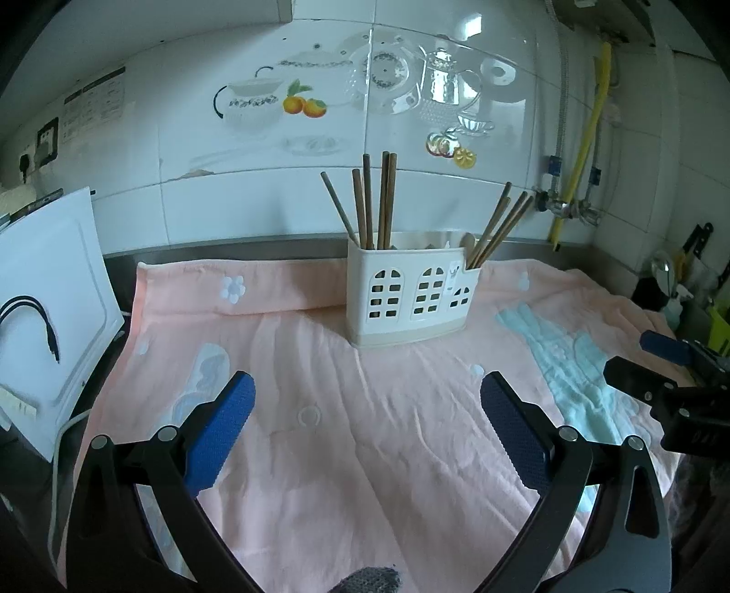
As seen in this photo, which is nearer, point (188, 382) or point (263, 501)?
point (263, 501)

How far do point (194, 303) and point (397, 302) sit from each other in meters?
0.318

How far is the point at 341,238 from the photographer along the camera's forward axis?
1.439 feet

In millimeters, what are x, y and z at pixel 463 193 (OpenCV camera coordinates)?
(171, -180, 457)

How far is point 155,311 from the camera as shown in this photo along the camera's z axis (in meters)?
0.365

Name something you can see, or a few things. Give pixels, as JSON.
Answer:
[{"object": "black cable", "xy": [51, 335]}]

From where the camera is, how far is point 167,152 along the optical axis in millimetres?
310

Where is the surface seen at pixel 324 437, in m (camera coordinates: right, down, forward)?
(-0.043, 0.143, 0.254)

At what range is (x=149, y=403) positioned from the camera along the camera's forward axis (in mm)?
248

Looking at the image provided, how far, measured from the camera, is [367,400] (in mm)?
302

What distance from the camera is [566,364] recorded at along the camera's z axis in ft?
1.175

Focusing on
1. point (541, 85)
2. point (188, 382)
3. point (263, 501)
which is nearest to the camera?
point (263, 501)

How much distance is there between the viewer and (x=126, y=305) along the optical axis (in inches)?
14.76

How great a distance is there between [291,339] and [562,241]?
2.085 ft

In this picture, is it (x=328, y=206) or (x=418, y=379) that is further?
(x=328, y=206)

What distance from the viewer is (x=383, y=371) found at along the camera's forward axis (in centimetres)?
34.6

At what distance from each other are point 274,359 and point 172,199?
0.992 ft

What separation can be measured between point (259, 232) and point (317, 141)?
0.557 ft
